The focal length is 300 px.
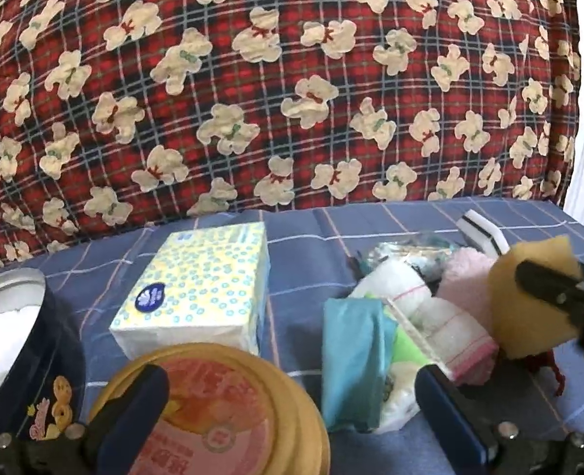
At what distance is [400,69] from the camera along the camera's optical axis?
1.176 feet

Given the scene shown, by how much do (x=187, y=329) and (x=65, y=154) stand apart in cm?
34.6

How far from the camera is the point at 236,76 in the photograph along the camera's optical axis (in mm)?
324

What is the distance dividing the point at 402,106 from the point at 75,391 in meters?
0.498

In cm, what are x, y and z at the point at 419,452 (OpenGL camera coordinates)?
(7.1, -11.3, -11.8)

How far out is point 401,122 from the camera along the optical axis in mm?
401

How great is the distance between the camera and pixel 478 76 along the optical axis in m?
0.368

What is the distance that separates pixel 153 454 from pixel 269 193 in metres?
0.372

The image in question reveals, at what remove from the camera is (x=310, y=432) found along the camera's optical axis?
0.322 ft

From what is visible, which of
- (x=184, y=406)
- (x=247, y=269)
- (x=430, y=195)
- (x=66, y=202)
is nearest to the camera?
(x=184, y=406)

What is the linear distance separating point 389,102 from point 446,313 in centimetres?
33.6

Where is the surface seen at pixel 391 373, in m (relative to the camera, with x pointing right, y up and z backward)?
(0.049, -0.066, -0.129)

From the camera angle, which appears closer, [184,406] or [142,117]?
[184,406]

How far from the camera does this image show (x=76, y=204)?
1.160 feet

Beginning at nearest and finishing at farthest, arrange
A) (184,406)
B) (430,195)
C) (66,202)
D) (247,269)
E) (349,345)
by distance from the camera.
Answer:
(184,406), (349,345), (247,269), (66,202), (430,195)

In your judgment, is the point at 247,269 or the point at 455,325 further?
the point at 247,269

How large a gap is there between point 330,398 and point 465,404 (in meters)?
0.082

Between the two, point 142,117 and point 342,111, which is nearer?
point 142,117

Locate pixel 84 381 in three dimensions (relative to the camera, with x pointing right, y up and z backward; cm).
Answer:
(-16.0, -10.3, -16.5)

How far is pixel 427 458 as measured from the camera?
0.114 m

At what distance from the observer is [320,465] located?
0.089 meters

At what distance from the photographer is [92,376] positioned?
0.170m

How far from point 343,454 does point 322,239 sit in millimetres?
247
